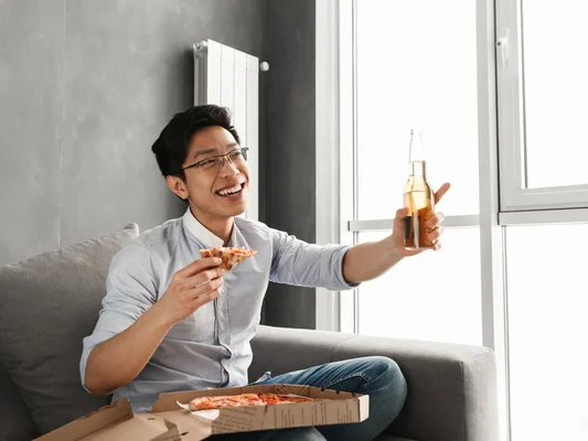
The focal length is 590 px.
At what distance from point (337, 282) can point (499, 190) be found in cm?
92

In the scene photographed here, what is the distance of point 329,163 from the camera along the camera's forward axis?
2.86 m

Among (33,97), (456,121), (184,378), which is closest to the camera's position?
(184,378)

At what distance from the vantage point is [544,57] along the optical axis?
7.36ft

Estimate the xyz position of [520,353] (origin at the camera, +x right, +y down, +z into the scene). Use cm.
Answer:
(87, 51, 230)

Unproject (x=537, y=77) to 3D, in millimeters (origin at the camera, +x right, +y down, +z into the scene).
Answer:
(921, -540, 2259)

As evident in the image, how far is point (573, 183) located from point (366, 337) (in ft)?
3.25

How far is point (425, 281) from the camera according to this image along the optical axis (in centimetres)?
261

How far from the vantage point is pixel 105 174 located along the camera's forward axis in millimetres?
2246

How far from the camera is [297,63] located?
289 centimetres

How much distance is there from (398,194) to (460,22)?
0.78 meters

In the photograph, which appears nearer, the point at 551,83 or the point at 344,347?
the point at 344,347

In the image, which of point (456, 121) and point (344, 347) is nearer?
point (344, 347)

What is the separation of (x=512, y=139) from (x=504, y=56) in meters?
0.32

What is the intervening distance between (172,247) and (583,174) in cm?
149

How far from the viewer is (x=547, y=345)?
2.23 m

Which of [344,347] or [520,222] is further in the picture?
[520,222]

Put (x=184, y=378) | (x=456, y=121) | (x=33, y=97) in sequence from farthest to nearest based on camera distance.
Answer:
(x=456, y=121), (x=33, y=97), (x=184, y=378)

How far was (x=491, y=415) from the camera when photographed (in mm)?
1565

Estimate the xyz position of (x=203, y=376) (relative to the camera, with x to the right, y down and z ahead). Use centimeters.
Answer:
(-23, 40, 152)

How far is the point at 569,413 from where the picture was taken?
2170 millimetres

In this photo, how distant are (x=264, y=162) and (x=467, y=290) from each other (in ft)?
3.80

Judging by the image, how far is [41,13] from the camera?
2061 millimetres
